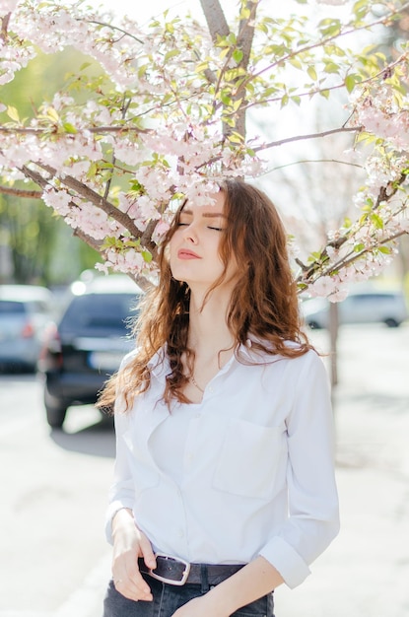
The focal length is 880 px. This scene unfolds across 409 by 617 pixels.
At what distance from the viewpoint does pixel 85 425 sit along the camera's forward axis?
1014 centimetres

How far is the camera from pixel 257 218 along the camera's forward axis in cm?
224

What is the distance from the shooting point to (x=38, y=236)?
4338 centimetres

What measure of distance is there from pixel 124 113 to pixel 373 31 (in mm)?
701

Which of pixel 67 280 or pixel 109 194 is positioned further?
pixel 67 280

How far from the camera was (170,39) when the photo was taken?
2.62 metres

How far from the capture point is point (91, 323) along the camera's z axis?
9617 mm

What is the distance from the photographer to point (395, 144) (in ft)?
8.13

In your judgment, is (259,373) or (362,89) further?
(362,89)

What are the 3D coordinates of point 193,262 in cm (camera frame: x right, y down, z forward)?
(-3, -11, 219)

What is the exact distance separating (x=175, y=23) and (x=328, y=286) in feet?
3.01

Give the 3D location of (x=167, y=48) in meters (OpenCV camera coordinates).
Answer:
(-0.11, -0.77, 2.62)

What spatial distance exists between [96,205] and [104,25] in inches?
23.9

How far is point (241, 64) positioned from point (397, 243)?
716mm

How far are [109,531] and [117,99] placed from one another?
1159 mm

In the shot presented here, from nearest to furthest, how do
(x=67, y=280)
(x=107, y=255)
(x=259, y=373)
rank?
(x=259, y=373) < (x=107, y=255) < (x=67, y=280)

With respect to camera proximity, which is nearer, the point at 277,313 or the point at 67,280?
the point at 277,313

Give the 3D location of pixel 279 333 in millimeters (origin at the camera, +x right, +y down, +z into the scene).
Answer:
(186, 63, 2197)

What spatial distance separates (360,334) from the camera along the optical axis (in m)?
31.7

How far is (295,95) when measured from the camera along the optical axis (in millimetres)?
2531

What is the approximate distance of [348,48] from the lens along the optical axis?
8.39 ft

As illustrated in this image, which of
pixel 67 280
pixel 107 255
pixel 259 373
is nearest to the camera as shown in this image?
pixel 259 373

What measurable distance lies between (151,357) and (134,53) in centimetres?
94
